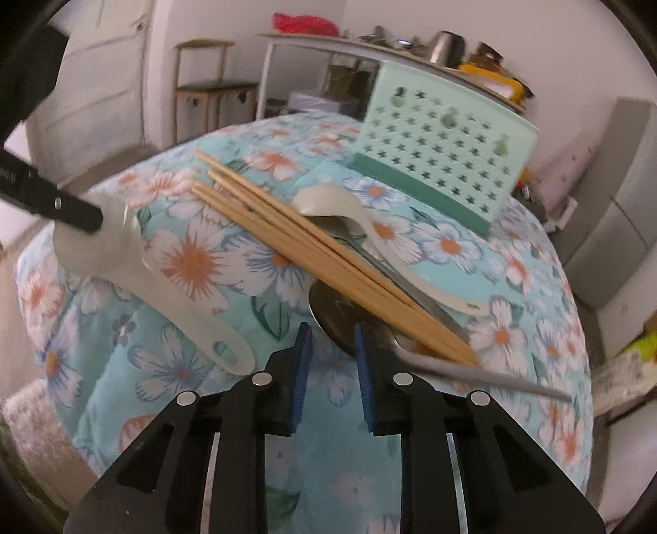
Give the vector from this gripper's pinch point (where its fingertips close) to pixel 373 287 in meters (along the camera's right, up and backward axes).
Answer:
(0.021, 0.027, -0.014)

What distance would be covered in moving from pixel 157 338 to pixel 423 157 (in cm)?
27.7

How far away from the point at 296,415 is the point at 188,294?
8.4 centimetres

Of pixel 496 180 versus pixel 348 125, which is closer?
pixel 496 180

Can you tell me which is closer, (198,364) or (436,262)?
(198,364)

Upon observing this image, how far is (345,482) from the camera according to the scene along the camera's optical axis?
0.250ft

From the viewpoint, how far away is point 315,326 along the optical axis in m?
0.125

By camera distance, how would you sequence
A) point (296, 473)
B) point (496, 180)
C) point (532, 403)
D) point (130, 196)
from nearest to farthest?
1. point (296, 473)
2. point (532, 403)
3. point (130, 196)
4. point (496, 180)

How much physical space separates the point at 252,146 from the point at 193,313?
0.217 metres

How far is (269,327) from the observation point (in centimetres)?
11.9

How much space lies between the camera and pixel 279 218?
0.170 meters

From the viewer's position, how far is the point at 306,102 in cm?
107.1

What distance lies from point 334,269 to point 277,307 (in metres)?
0.038

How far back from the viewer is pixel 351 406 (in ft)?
0.335

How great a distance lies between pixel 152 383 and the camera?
0.081 meters

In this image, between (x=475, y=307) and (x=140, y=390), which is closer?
(x=140, y=390)

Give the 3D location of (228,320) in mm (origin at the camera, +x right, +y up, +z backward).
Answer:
(-52, -24, -114)

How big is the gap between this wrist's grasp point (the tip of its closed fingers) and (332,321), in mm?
13

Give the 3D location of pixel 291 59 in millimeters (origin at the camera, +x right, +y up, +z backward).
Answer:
(-352, 1671, -1465)

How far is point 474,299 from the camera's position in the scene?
16.8 cm

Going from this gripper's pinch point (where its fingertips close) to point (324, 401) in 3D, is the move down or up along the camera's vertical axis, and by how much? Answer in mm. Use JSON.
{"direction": "down", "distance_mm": 21}

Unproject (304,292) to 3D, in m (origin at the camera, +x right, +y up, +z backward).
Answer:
(-0.017, -0.012, -0.141)

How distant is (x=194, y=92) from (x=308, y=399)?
4.591ft

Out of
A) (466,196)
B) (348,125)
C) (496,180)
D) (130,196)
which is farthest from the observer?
(348,125)

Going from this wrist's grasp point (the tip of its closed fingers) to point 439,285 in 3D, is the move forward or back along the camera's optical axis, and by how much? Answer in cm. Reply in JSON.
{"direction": "forward", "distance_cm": 4.1}

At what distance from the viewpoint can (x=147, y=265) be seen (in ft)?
0.375

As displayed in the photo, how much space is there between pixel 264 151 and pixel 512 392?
31.4 cm
